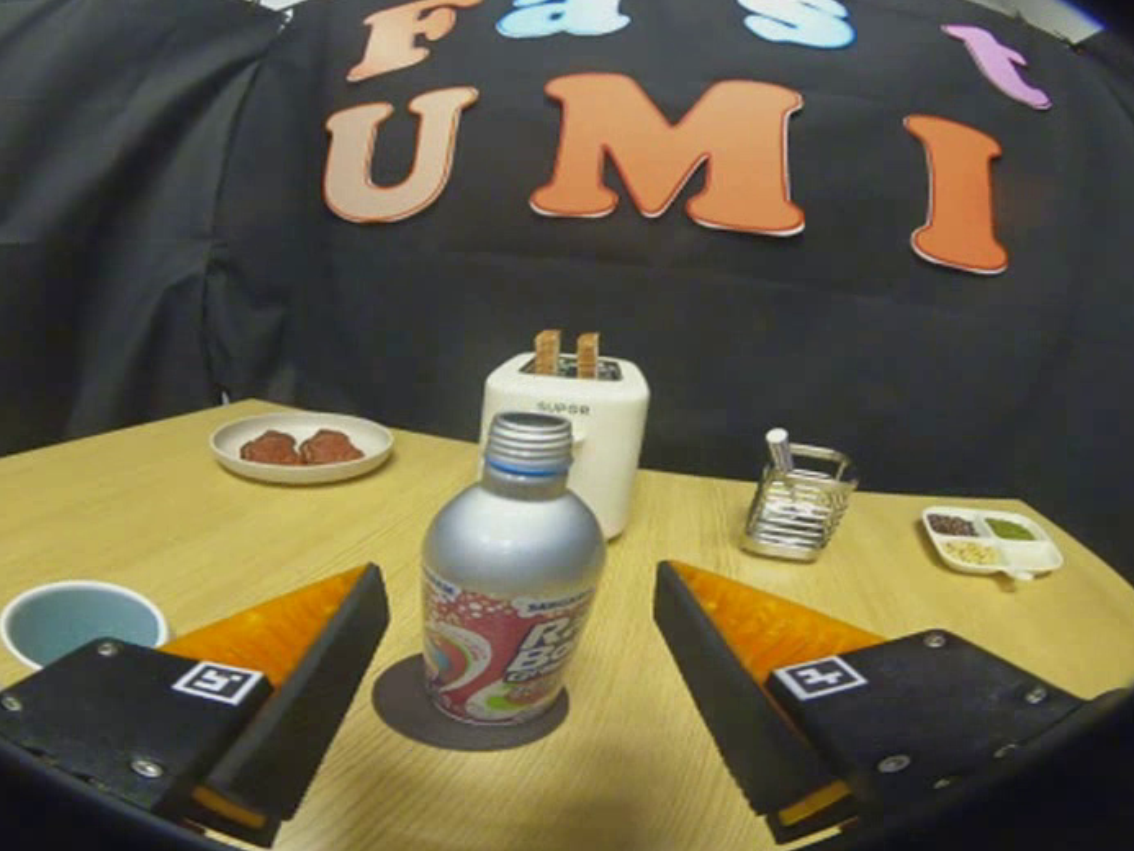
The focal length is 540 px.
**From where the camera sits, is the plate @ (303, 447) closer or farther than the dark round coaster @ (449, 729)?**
farther

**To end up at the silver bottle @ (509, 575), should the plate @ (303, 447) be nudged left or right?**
right

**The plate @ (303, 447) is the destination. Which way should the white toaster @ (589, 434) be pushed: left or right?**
left

